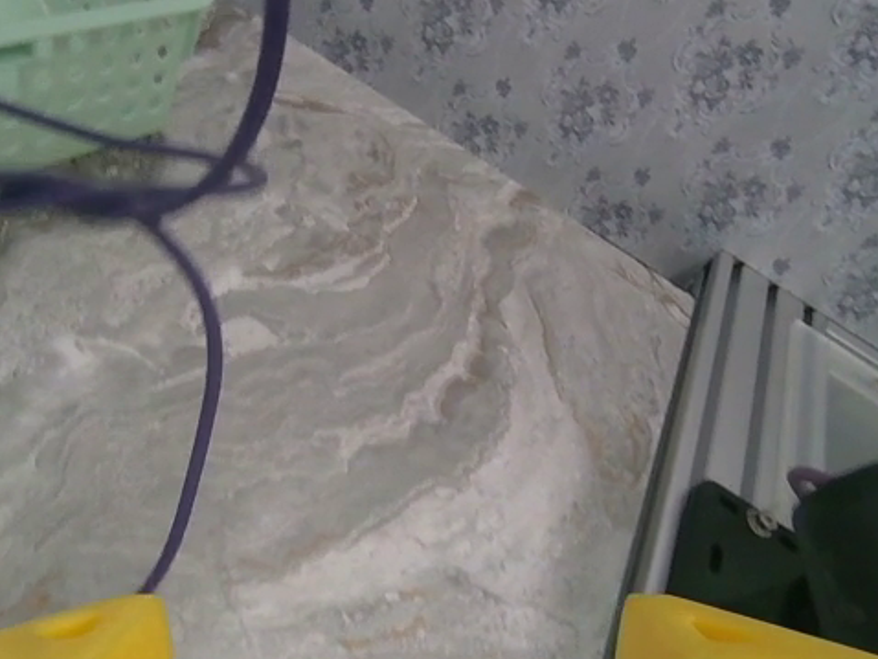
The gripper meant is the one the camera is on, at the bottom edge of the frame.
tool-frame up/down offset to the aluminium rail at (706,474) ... 14.2 centimetres down
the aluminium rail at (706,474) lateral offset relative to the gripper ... 16.5 centimetres right
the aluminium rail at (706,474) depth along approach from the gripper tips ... 24.8 centimetres
